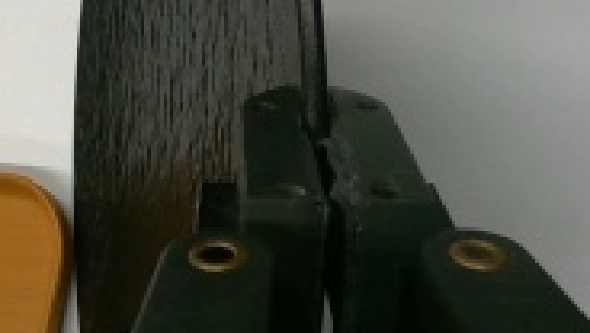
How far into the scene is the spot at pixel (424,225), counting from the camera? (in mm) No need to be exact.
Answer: 80
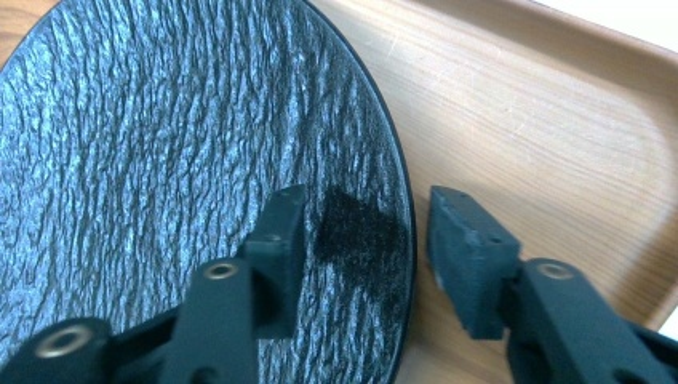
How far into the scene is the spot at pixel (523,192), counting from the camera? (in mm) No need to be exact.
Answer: 106
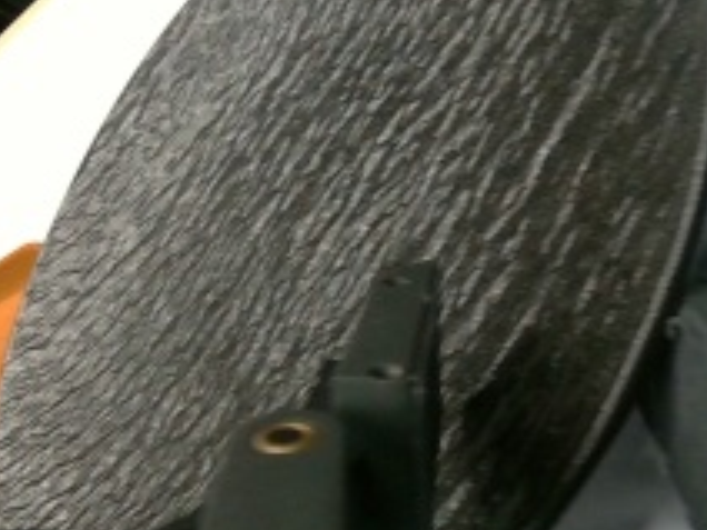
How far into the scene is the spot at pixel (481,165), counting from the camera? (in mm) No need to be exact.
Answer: 137
